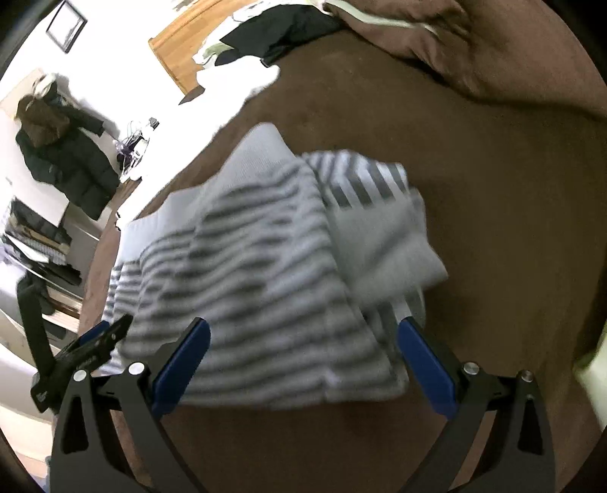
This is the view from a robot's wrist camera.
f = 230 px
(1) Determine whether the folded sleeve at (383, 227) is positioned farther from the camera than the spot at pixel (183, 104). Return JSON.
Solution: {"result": false}
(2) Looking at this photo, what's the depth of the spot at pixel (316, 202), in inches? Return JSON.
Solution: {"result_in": 8}
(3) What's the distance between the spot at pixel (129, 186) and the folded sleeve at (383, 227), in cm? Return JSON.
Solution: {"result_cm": 80}
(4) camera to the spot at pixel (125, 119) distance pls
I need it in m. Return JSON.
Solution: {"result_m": 1.15}
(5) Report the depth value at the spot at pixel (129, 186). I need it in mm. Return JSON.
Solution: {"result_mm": 605}
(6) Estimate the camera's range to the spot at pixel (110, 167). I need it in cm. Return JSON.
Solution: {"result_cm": 116}
